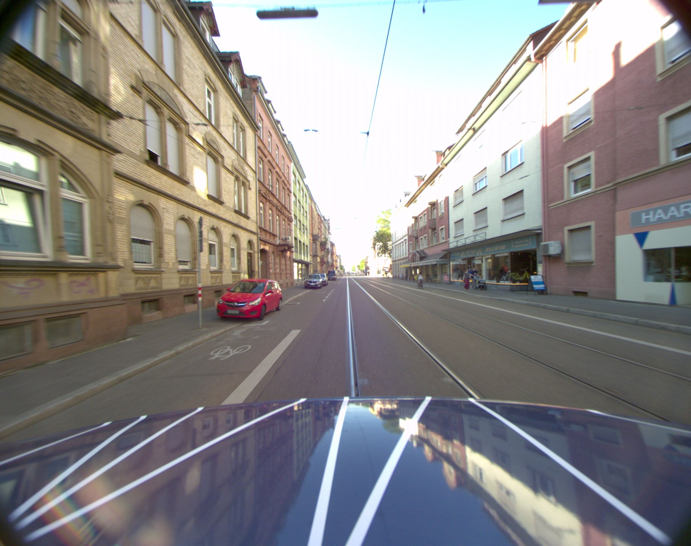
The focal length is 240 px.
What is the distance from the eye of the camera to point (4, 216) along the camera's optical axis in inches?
168

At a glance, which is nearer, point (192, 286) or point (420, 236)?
point (192, 286)

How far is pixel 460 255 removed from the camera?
79.3 ft

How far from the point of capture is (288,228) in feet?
91.2

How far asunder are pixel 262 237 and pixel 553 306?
60.0ft

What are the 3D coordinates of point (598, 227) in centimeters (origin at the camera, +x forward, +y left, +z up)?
(1091, -1129, 215)

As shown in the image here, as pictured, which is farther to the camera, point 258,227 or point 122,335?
point 258,227

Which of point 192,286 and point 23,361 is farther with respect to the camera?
point 192,286

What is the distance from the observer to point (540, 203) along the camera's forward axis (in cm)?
1398

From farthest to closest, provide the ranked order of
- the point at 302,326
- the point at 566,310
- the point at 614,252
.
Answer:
the point at 614,252
the point at 566,310
the point at 302,326

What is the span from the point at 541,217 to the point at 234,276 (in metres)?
18.2

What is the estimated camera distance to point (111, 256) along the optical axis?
228 inches

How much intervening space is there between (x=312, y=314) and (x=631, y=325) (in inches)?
408

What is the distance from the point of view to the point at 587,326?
294 inches

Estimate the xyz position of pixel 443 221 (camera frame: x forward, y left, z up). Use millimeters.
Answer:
(28347, -11264, 6313)

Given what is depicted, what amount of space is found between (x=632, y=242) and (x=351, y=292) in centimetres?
1638

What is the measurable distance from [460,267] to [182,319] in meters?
25.3

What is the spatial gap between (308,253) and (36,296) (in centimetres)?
3731

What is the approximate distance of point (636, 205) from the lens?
935cm

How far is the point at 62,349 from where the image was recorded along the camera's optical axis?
4752 mm

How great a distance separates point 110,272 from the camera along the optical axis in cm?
568

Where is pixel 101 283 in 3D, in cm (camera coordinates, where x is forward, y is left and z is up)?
(556, 562, -18)

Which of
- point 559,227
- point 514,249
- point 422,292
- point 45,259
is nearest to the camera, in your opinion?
point 45,259
